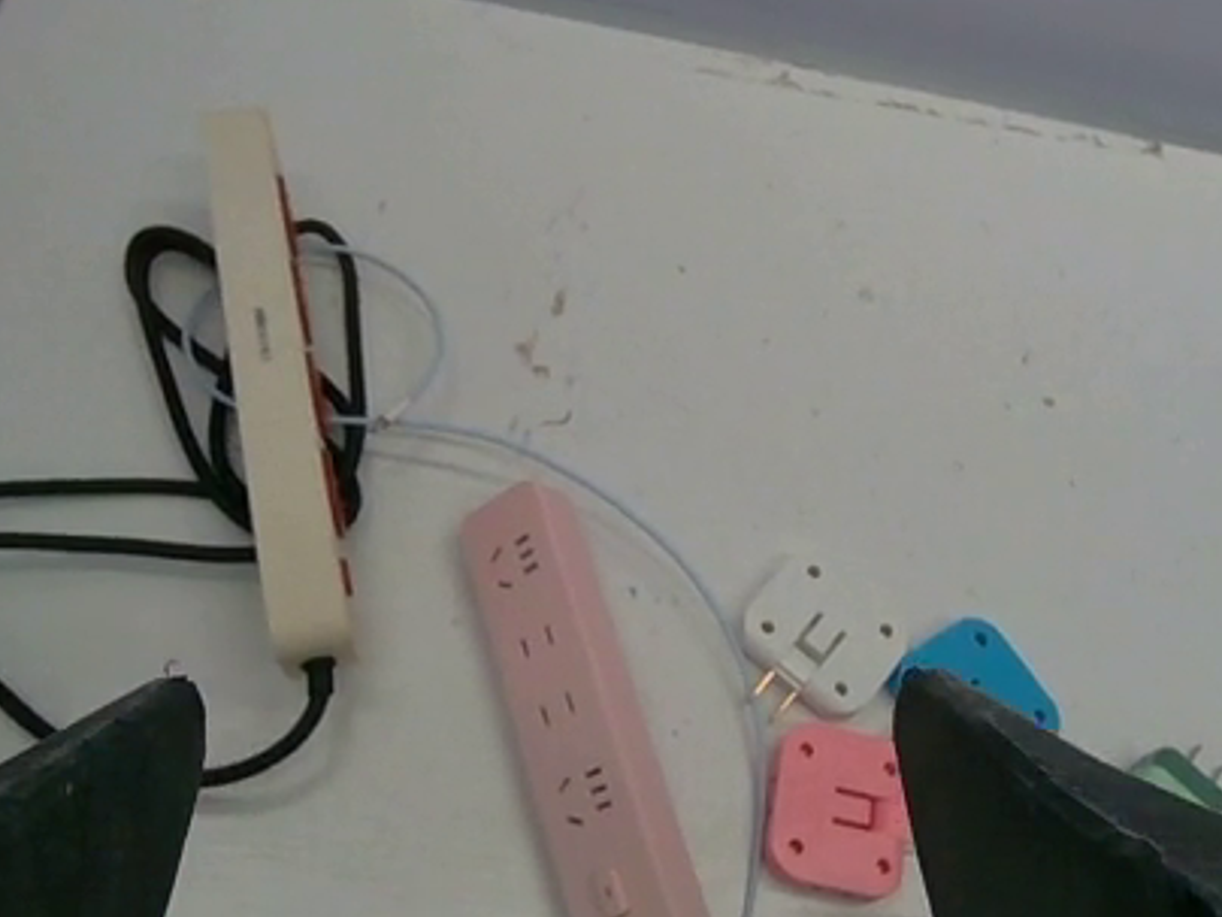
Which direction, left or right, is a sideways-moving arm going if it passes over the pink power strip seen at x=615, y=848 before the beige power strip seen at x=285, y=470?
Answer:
Left.
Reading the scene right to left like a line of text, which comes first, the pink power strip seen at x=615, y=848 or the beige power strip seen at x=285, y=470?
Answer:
The pink power strip.
